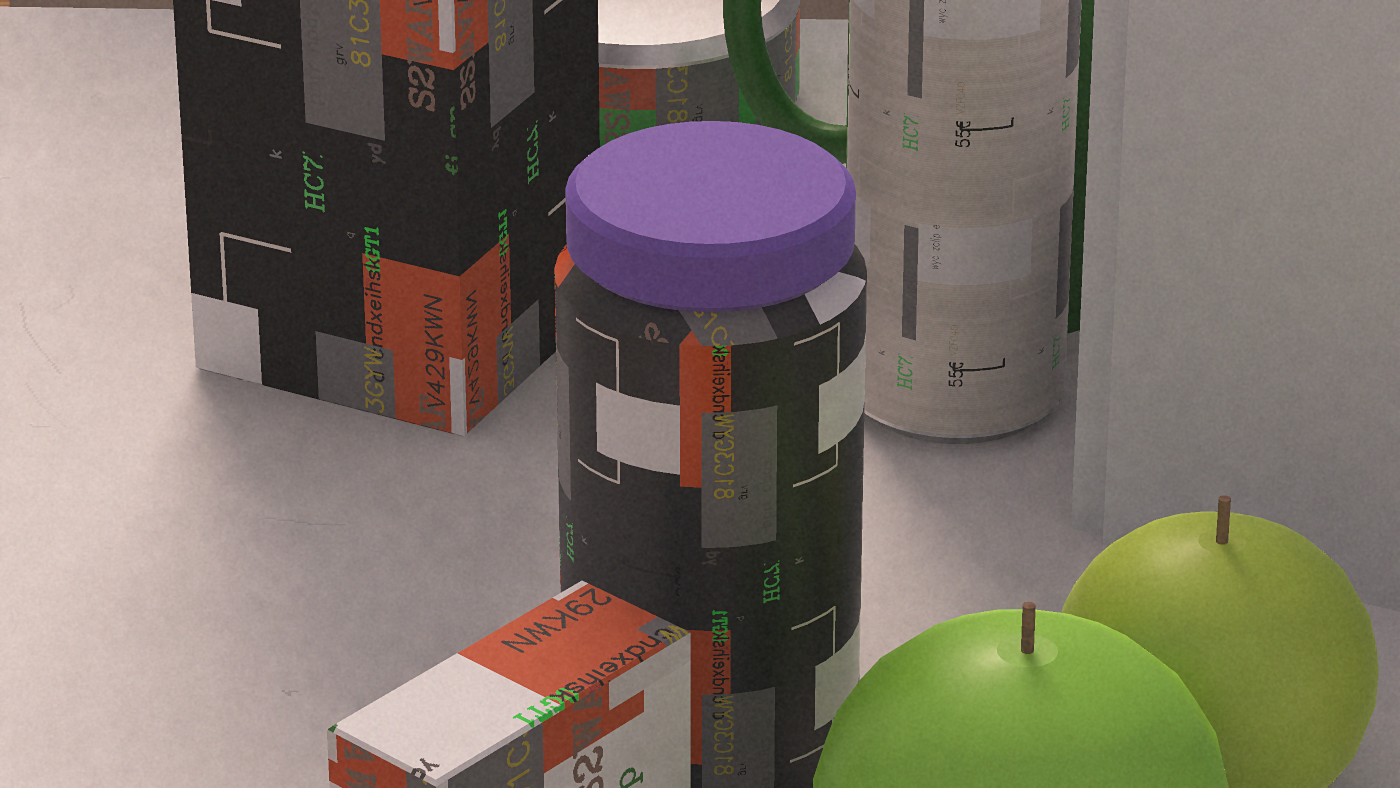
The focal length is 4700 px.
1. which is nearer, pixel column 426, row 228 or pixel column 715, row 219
Pixel column 715, row 219.
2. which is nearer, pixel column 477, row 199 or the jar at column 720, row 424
The jar at column 720, row 424.
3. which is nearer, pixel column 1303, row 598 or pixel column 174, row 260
Pixel column 1303, row 598.
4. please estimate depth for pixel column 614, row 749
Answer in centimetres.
89.3 cm.
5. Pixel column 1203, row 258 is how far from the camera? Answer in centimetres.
102.6 cm.
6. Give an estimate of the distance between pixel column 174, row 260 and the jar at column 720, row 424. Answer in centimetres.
30.9 cm.
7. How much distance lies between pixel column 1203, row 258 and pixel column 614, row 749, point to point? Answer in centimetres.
20.8 cm.
